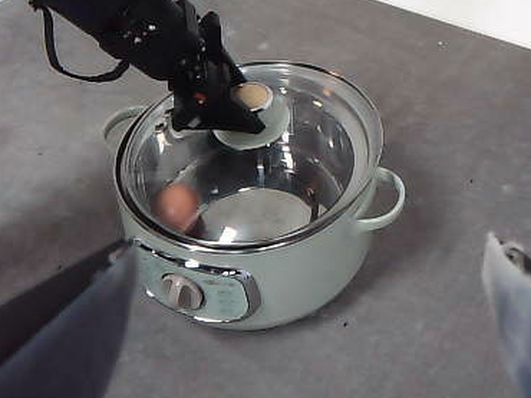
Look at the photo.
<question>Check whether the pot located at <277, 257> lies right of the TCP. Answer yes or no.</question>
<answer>no</answer>
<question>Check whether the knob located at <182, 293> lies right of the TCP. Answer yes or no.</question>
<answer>no</answer>
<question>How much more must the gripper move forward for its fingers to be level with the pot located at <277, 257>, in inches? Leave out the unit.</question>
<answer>13.1</answer>
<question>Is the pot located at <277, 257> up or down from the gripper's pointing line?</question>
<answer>down</answer>
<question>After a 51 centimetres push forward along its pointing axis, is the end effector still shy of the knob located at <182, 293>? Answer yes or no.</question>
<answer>no</answer>
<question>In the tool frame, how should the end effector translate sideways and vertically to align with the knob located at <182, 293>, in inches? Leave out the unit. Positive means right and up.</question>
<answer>(-4.5, -9.7)</answer>
